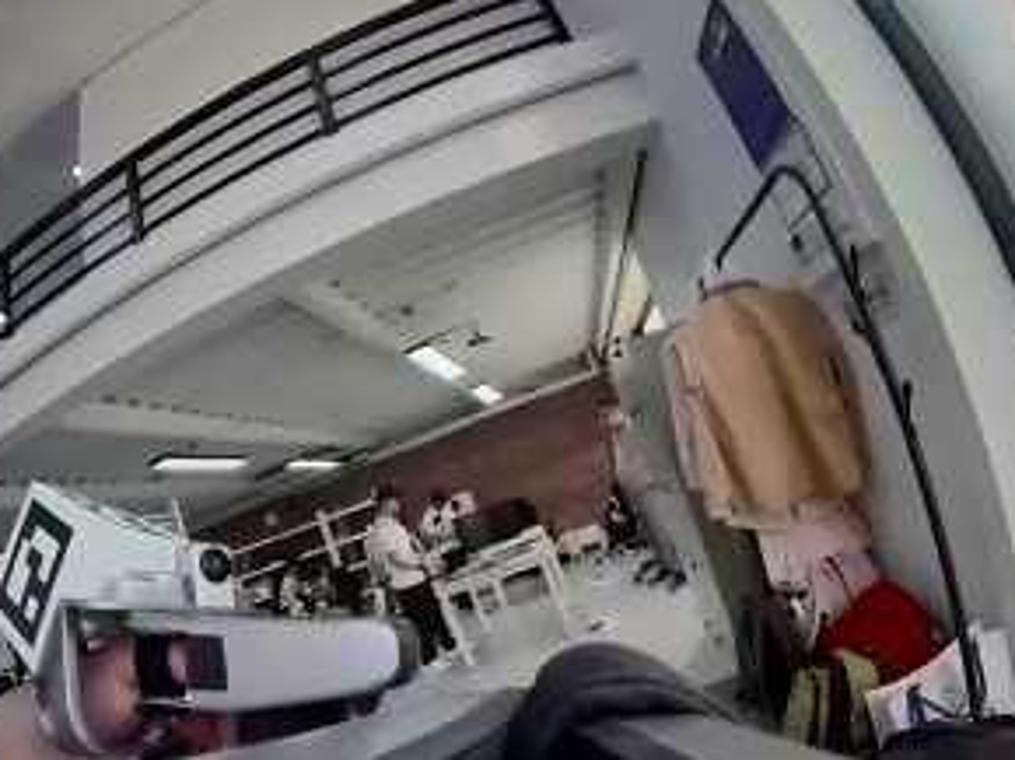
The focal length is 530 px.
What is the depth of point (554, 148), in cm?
218.6
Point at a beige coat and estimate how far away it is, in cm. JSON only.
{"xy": [768, 439], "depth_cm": 158.3}
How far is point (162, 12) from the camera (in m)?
2.568
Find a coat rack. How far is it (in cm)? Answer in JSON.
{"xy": [785, 169], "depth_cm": 106.1}
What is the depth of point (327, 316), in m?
3.124
